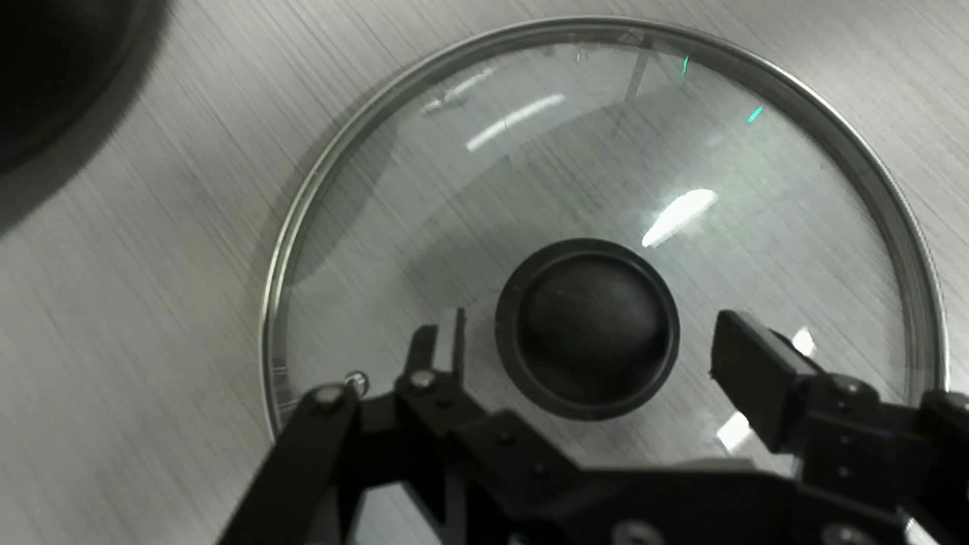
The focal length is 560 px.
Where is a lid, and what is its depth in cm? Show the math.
Location: (607, 135)
Edges: (292, 209), (934, 275)
Span in pixels = sqrt((934 - 292)^2 + (275 - 209)^2) = 645 px
Actual span ≈ 24.4 cm
Depth = focal length * actual span / span in pixels = 560 * 24.4 / 645 = 21.2 cm
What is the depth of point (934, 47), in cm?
21.0
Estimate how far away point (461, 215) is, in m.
0.23
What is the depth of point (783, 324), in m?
0.21
